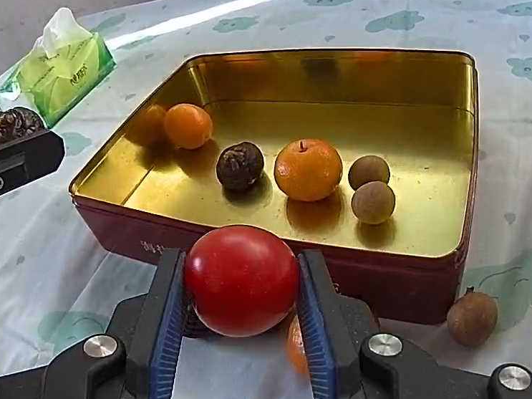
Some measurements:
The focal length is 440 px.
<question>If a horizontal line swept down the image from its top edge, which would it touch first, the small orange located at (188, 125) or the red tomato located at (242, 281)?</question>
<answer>the small orange</answer>
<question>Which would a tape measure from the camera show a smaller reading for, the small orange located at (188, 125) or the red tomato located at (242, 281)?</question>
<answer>the red tomato</answer>
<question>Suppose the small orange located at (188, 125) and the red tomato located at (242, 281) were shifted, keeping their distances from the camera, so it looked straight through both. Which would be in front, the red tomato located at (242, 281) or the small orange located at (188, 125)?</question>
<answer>the red tomato</answer>
